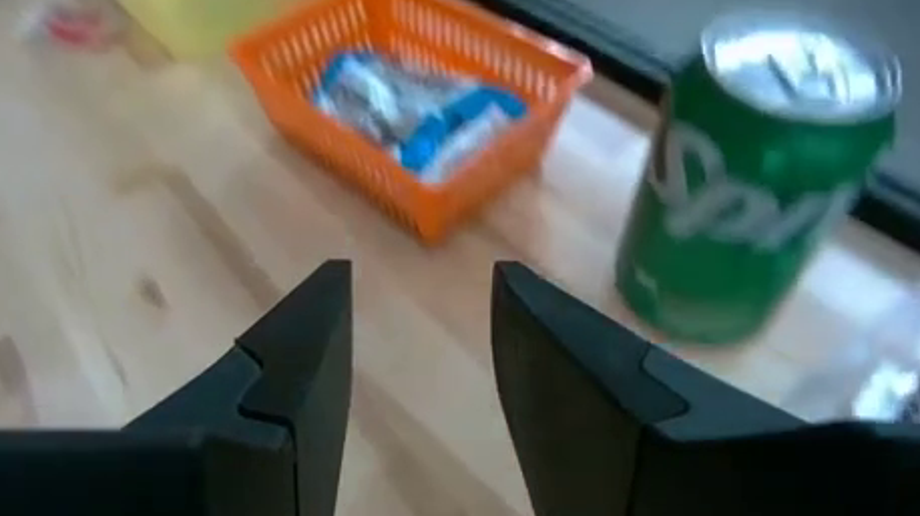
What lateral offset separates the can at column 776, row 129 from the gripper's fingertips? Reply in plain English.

From here, 0.103 m to the right.

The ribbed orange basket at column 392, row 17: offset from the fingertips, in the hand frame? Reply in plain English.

Shift 0.001 m to the left, 0.014 m up and 0.303 m forward.

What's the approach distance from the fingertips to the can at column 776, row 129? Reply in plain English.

Something like 0.084 m.

